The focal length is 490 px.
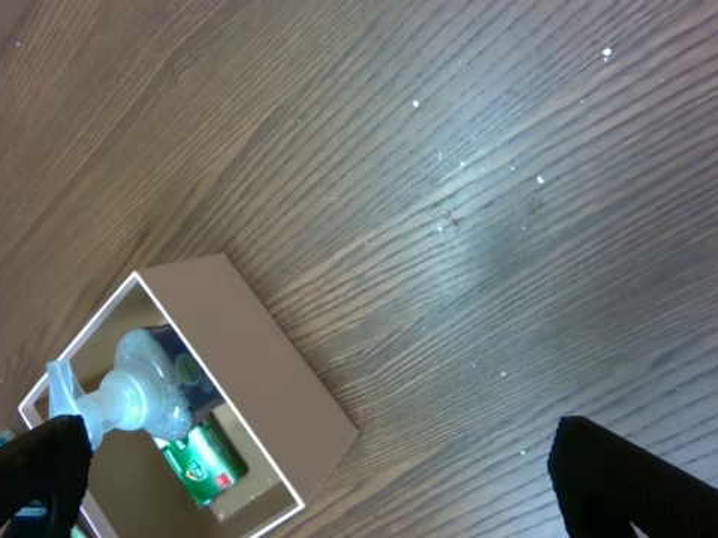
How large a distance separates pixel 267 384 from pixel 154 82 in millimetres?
277

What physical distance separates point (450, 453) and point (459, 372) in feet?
0.21

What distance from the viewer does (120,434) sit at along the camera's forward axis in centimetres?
42.4

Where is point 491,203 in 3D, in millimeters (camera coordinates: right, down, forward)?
(87, -43, 330)

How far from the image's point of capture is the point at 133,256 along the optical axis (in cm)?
43.9

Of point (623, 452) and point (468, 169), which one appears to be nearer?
point (623, 452)

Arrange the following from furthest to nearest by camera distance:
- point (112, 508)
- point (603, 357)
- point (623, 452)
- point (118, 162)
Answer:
point (118, 162)
point (112, 508)
point (603, 357)
point (623, 452)

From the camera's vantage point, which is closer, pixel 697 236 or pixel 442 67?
pixel 697 236

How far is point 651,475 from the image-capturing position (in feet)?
0.23

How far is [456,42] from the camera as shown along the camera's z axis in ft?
1.06

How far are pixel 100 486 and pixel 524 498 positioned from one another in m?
0.33

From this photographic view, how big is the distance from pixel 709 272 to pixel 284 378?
27.3 cm

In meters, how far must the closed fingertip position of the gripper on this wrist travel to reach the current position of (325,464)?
0.25

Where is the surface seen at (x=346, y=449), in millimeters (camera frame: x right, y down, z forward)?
(-10, 132, 356)

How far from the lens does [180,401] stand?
0.31 metres

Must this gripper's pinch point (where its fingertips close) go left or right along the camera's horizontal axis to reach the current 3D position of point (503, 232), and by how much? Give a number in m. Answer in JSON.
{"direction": "right", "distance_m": 0.104}

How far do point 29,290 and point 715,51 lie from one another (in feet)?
2.00

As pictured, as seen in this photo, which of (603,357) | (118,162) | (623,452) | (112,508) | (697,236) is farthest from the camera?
(118,162)

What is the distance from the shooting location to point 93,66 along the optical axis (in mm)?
425

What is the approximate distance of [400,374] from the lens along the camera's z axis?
14.46 inches

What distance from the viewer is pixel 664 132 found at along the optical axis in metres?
0.29

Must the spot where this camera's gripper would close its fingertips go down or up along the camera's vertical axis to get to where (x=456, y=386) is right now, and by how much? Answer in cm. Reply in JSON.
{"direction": "down", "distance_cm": 4.9}

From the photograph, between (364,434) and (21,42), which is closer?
(364,434)

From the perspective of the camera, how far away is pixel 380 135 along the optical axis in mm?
347

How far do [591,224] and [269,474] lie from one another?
32.1cm

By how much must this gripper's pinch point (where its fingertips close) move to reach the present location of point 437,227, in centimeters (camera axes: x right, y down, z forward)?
(6.3, -6.3, 24.9)

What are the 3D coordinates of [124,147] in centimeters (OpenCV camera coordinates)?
(-21.4, -11.2, 42.5)
